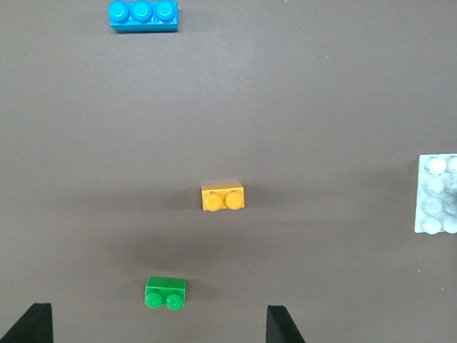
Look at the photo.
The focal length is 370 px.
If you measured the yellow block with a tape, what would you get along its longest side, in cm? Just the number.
6.0
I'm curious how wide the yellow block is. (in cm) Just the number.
3.5
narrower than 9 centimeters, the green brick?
Yes
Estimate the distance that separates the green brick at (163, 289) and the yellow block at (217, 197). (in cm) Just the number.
17.2
